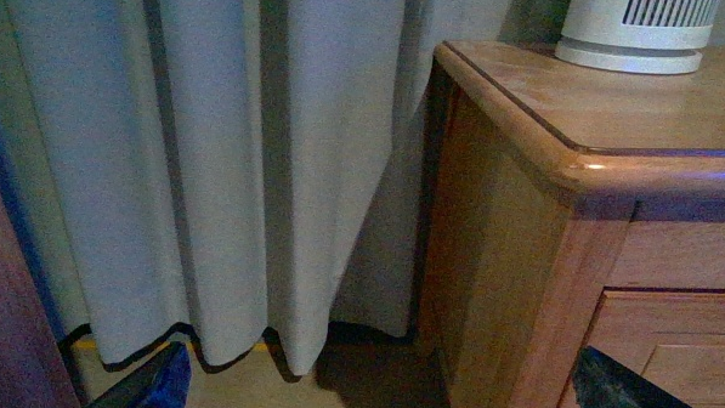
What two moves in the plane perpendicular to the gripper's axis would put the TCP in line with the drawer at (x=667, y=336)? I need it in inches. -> right by 8.7in, down by 5.6in
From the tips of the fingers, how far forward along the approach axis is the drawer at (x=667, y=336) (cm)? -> 18.4cm
